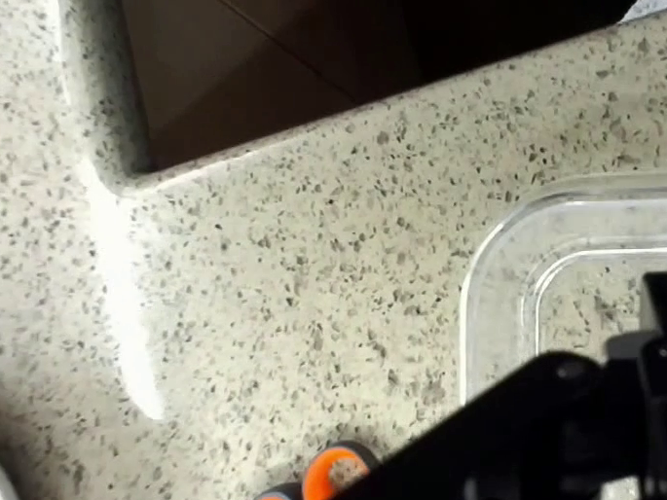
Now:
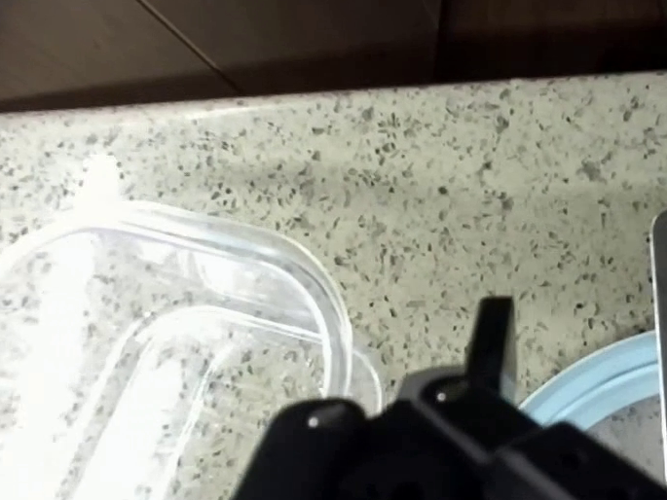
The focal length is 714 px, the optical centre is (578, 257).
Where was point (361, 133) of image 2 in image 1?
[646, 65]
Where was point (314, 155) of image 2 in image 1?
[610, 96]
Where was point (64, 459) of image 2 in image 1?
hidden
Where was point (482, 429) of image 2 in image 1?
on the gripper
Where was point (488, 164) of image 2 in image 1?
out of view
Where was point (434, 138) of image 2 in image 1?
out of view
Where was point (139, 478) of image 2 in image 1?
hidden
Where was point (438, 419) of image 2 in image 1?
on the gripper
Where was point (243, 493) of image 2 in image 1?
on the gripper
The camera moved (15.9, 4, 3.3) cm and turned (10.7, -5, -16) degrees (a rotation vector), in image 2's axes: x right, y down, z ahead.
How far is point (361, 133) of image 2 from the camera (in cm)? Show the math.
In image 1: (646, 65)
Lens distortion: small
With the camera's turn undone = (646, 65) rotated by (-10.7, 5, 16) degrees = (738, 233)
Shift in x = 738 - 361 = 377 px
Pixels from centre = 738 - 578 = 160 px
Depth = (focal length * move right - pixels from centre * move ahead) / shift = (714 * 15.9 - 160 * 3.3) / 377 = (11352.6 - 528) / 377 = 10824.6 / 377 = 28.7 cm
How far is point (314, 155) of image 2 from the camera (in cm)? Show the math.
In image 1: (610, 96)
Lens distortion: small
With the camera's turn undone = (610, 96) rotated by (-10.7, 5, 16) degrees = (695, 253)
Shift in x = 695 - 314 = 381 px
Pixels from centre = 695 - 578 = 117 px
Depth = (focal length * move right - pixels from centre * move ahead) / shift = (714 * 15.9 - 117 * 3.3) / 381 = (11352.6 - 386.1) / 381 = 10966.5 / 381 = 28.8 cm
